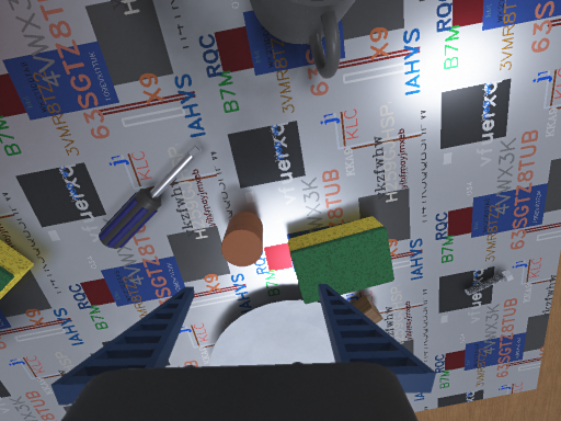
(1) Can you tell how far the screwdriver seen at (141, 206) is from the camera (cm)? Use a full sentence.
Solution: Along the camera's viewing axis, the screwdriver seen at (141, 206) is 25.9cm out.
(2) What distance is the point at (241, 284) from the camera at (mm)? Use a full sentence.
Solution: In this image, the depth of the point at (241, 284) is roughly 322mm.
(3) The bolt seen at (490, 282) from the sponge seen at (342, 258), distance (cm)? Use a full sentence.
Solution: Between the bolt seen at (490, 282) and the sponge seen at (342, 258), the distance is 20.7cm.
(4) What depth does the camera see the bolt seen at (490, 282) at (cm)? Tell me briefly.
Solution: The bolt seen at (490, 282) is at a depth of 33.2cm.
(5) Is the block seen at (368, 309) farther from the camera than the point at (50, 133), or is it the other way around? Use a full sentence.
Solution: Between the block seen at (368, 309) and the point at (50, 133), the one lying at greater depth is the block seen at (368, 309).
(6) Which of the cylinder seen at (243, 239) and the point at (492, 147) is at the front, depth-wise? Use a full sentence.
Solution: From the camera's viewpoint, the closer of the cylinder seen at (243, 239) and the point at (492, 147) is the cylinder seen at (243, 239).
